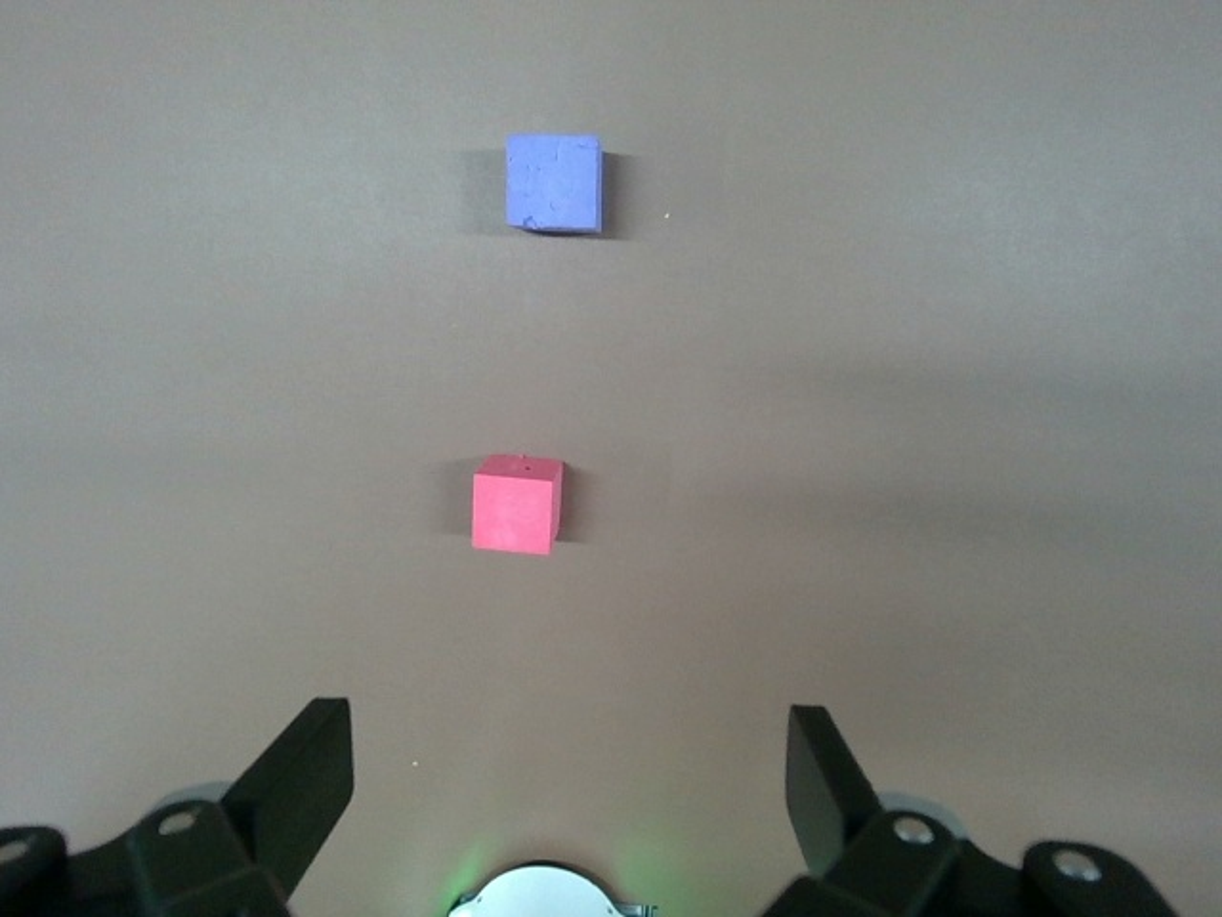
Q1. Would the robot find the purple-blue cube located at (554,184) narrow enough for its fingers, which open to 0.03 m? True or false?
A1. False.

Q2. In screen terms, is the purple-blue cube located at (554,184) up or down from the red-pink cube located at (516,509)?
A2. Up.

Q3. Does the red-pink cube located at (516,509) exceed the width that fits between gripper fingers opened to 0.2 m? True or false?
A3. False.

